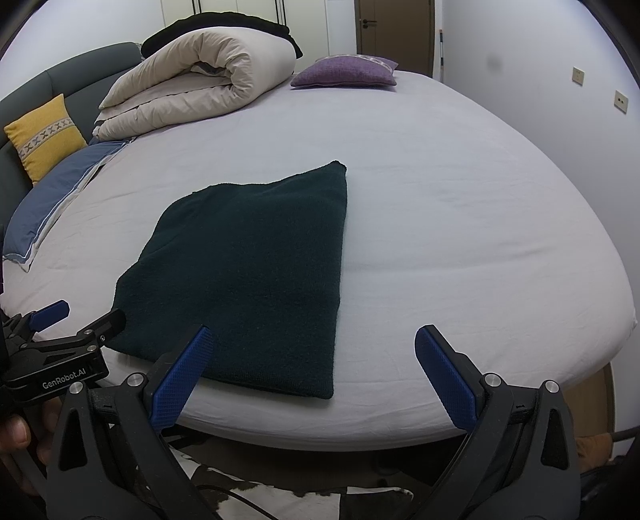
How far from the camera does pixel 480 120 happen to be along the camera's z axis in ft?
1.824

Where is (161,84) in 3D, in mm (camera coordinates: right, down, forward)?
(-608, -686, 638)

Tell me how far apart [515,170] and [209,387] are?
0.618m

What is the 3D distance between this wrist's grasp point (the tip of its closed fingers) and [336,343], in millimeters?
74

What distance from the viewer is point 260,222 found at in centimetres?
23.9

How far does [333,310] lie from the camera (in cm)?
19.0

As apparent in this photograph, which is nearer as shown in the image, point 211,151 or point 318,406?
point 318,406

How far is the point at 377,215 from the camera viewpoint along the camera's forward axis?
0.957 ft

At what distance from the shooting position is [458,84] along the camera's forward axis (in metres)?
1.802

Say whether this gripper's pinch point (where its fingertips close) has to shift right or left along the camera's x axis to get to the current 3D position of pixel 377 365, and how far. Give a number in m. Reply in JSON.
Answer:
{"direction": "right", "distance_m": 0.049}

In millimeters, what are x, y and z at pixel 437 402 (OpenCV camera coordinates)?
(96, 114, 149)

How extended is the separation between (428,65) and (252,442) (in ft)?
11.476

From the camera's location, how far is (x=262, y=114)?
23.91 inches

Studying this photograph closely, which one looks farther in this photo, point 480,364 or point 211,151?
point 211,151

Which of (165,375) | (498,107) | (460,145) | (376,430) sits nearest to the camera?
(165,375)

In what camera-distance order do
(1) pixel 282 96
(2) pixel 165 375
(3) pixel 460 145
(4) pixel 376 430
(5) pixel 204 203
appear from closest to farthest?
(2) pixel 165 375
(4) pixel 376 430
(5) pixel 204 203
(3) pixel 460 145
(1) pixel 282 96

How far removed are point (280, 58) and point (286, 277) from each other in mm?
996

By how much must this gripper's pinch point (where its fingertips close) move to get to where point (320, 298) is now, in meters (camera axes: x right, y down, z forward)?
(0.003, -0.004, 0.062)

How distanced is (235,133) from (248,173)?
231 millimetres

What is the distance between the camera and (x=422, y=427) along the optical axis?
0.142 m

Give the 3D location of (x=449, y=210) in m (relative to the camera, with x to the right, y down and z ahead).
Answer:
(0.181, -0.063, 0.290)

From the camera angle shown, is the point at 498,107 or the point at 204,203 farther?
the point at 498,107

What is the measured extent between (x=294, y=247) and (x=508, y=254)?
0.844ft

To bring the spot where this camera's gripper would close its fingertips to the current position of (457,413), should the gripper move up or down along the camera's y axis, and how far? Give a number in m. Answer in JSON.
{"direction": "down", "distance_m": 0.021}

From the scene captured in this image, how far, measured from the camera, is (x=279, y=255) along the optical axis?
212mm

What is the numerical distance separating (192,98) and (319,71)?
18.94 inches

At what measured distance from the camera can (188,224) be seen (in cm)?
26.3
